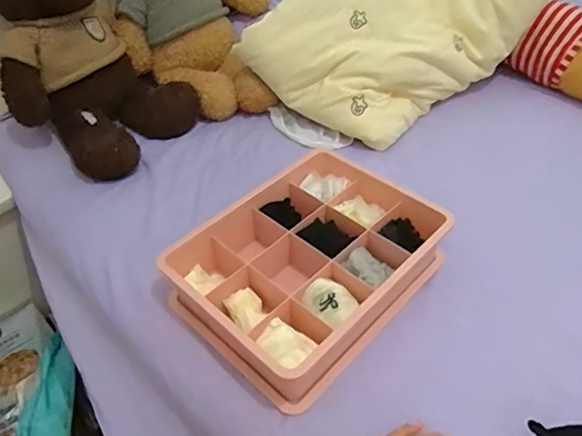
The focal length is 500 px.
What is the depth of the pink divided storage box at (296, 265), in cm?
60.8
